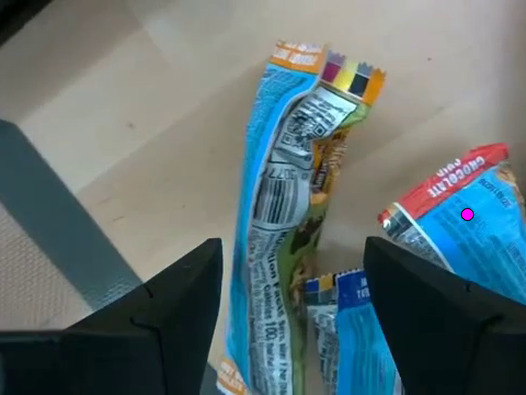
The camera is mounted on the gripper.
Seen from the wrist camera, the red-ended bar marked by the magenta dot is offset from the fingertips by 4.6 cm to the right.
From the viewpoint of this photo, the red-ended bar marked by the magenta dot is 10.1 cm away.
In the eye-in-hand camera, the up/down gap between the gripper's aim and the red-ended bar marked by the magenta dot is 1.5 cm up.
